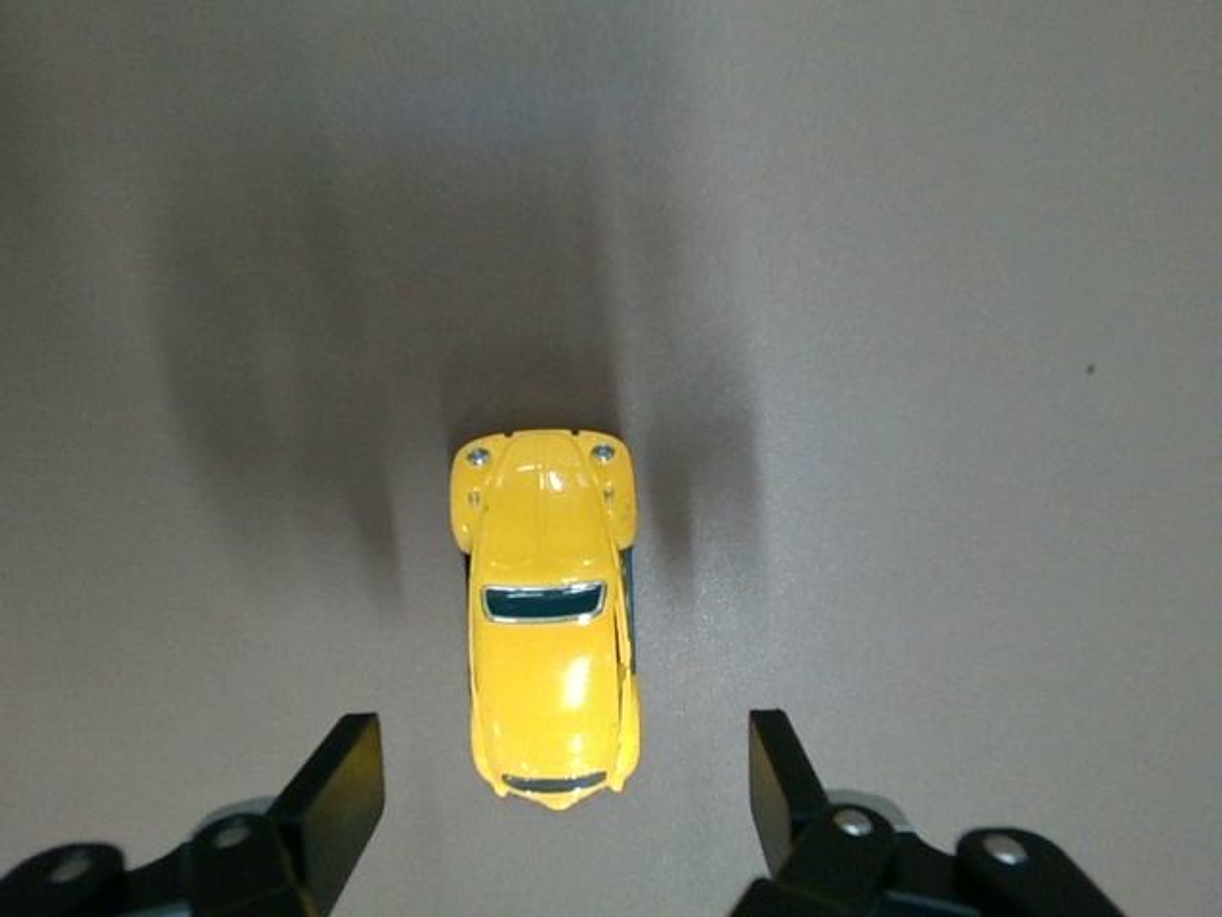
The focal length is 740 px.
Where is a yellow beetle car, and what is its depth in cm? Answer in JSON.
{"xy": [541, 497], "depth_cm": 17.9}
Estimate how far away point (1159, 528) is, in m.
0.212
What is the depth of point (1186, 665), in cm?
22.1
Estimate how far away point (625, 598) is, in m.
0.205
